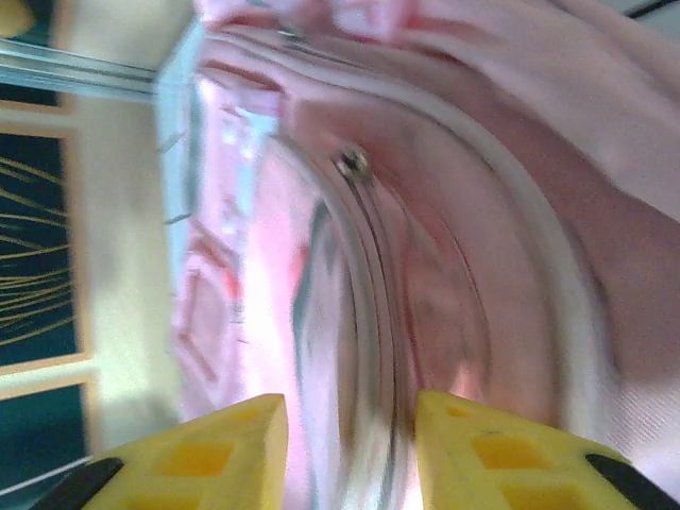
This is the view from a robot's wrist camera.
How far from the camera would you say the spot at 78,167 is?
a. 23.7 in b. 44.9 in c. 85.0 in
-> a
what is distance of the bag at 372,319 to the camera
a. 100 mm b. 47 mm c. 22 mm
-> a
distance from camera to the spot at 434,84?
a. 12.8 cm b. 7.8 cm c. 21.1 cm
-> a
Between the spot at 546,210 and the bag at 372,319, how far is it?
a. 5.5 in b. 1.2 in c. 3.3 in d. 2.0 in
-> d
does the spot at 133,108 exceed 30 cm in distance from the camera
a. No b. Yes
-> b
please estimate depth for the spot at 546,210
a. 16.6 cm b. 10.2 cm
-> b
